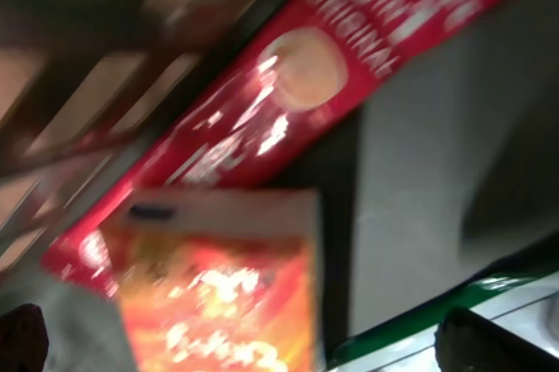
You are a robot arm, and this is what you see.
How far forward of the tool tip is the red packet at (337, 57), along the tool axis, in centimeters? about 2.4cm
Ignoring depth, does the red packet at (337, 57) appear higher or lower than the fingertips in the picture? higher
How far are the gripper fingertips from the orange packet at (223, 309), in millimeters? about 5mm
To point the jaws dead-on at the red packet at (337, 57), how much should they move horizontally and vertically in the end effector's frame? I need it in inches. right by 0.9in, up by 2.2in
